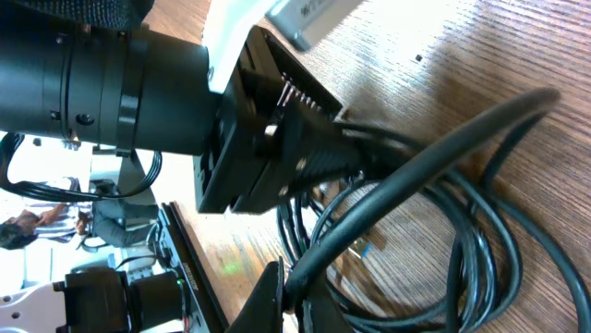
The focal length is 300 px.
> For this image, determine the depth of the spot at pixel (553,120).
around 14 cm
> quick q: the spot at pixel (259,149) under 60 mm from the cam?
nope
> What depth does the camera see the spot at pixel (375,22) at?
around 21 cm
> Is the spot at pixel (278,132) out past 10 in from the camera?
nope
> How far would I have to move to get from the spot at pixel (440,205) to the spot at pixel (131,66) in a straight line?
around 16 cm
